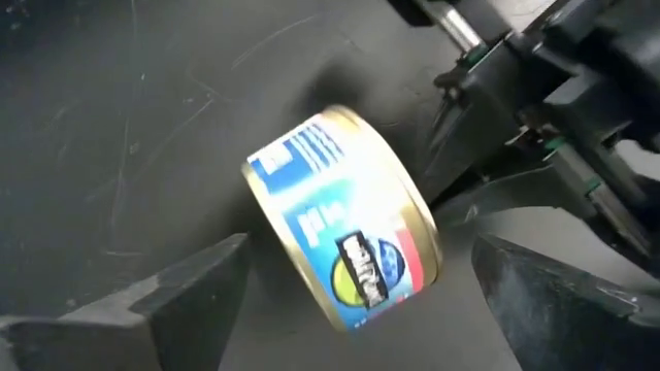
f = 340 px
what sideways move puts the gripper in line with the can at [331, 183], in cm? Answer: 1.1 cm to the left
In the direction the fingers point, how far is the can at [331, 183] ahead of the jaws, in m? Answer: approx. 0.007 m
